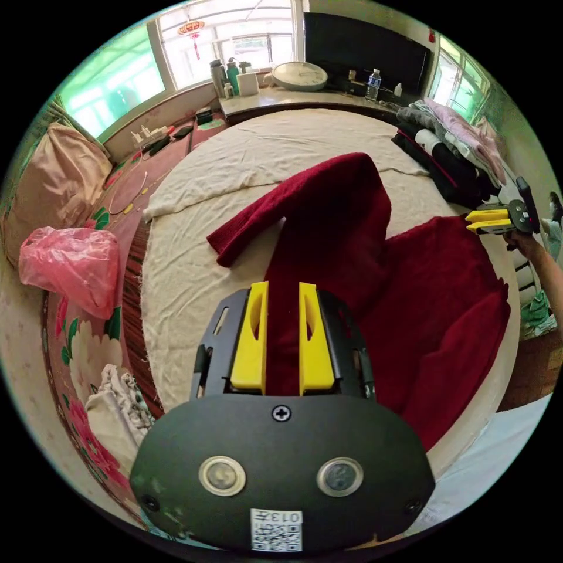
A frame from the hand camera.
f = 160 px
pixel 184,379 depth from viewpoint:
20.8 centimetres
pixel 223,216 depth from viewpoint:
29.7 centimetres
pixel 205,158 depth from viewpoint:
37.4 centimetres
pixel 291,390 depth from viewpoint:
19.2 centimetres
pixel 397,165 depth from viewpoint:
35.8 centimetres
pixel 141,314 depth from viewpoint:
23.9 centimetres
